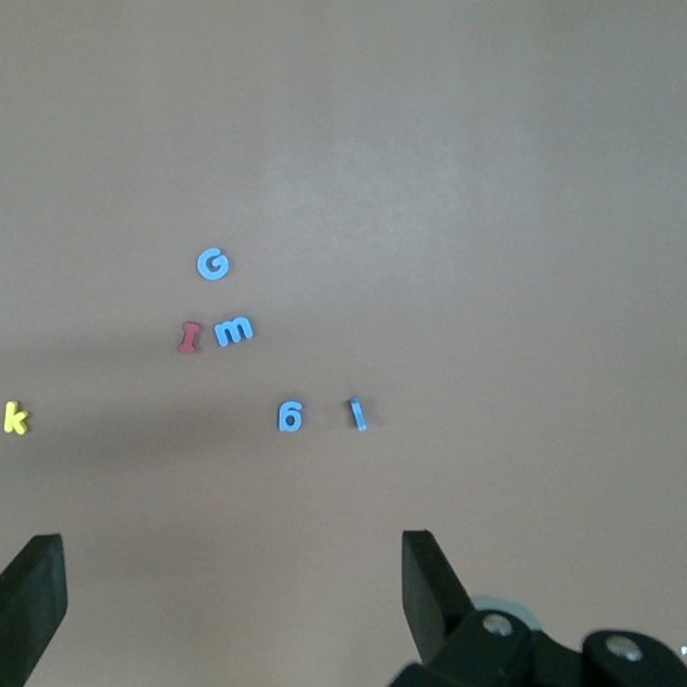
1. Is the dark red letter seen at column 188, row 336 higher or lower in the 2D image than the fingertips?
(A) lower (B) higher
(B) higher
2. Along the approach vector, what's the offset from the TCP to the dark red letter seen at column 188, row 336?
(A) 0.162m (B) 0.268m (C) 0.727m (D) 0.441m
(D) 0.441m
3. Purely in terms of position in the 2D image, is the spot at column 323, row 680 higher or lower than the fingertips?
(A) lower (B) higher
(A) lower
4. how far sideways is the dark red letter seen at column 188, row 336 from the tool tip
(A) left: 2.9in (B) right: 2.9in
(A) left: 2.9in
